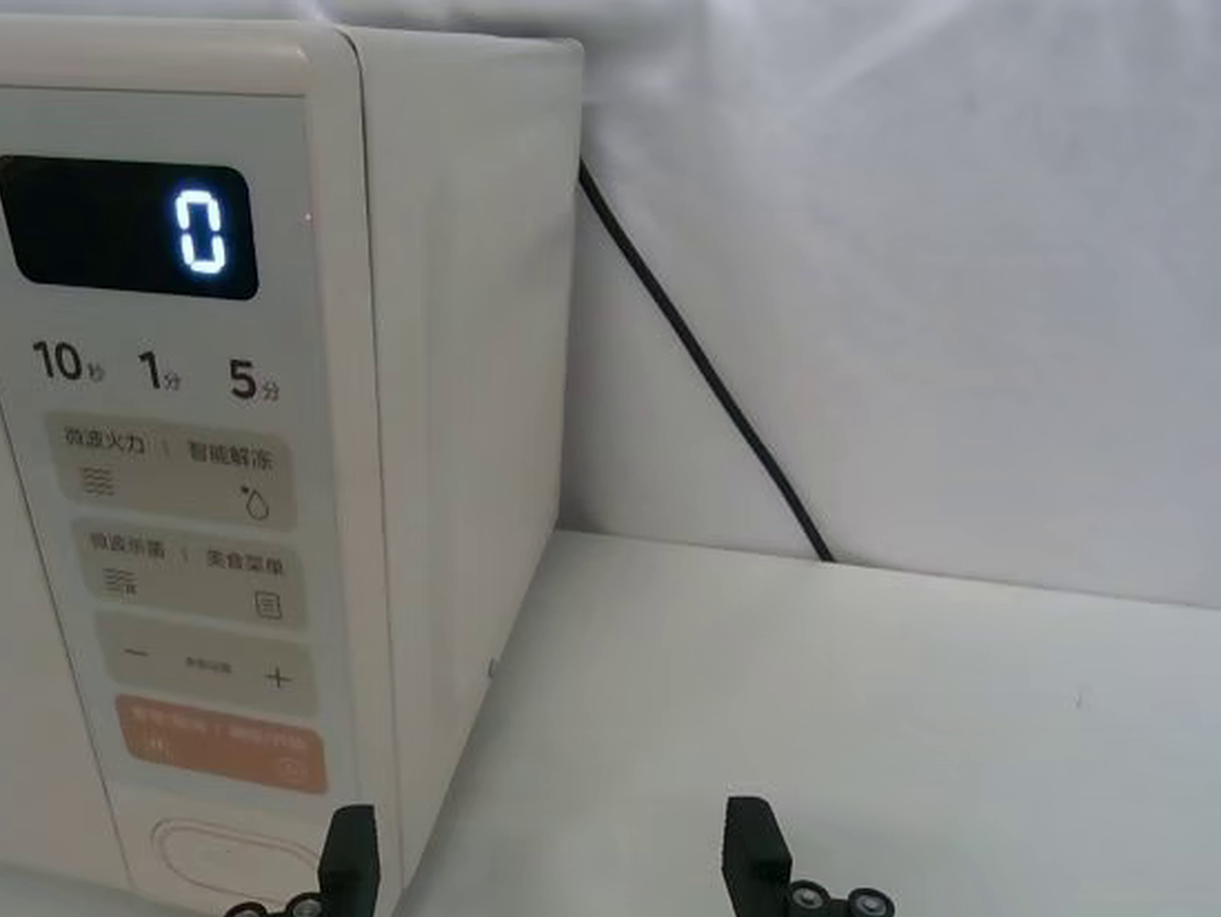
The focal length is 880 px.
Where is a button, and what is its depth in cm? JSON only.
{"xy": [167, 467], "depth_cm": 19.0}
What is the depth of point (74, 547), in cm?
20.8
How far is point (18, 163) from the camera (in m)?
0.164
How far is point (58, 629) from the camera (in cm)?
22.3
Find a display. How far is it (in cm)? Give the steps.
Position in the image: (94, 223)
Edges: (123, 288), (130, 162)
Size in the image = sqrt((130 - 123)^2 + (288 - 162)^2) = 126 px
True size: about 2.4 cm
Distance from the camera = focal length * true size / size in the image = 880 * 2.4 / 126 = 16.8 cm
